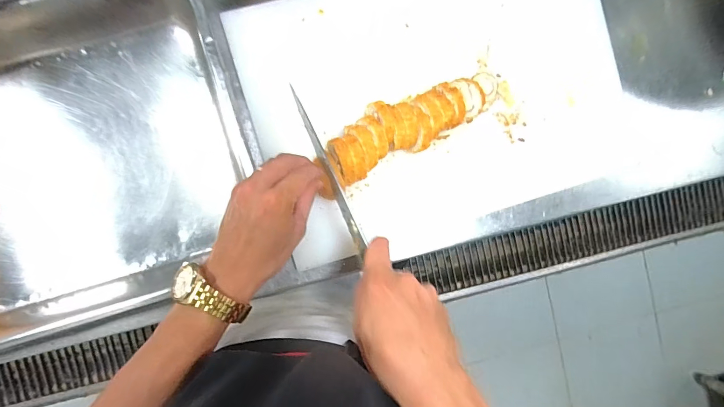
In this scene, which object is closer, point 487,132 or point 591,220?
point 487,132

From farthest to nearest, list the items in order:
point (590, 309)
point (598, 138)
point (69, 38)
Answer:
point (590, 309) > point (598, 138) > point (69, 38)

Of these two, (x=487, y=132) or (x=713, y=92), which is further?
(x=713, y=92)

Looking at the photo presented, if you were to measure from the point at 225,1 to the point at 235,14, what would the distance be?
4.0cm

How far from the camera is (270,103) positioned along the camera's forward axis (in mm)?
435

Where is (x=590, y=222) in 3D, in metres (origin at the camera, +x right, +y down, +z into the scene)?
(0.931, 0.079, 1.513)

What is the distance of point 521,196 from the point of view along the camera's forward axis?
0.482 m

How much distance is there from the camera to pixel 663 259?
1511 millimetres

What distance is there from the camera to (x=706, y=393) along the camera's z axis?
5.123ft

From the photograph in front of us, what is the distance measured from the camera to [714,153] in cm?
51.3

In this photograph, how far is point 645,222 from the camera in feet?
5.045

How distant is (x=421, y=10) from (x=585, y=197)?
0.323m

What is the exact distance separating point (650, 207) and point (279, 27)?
1.702m

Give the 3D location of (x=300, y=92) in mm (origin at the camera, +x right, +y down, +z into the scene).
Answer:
(-73, -132, 440)

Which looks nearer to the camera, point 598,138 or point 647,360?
point 598,138

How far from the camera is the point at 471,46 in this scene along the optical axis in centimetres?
45.9

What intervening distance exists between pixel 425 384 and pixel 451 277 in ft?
3.889

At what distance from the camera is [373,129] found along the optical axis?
404 mm

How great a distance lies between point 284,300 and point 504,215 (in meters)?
0.300

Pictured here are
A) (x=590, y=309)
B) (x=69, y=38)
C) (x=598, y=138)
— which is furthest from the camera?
(x=590, y=309)

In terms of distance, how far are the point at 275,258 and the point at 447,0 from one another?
368 millimetres

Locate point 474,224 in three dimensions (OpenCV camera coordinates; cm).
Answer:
(14.4, 2.7, 47.5)

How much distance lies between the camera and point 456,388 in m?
0.285
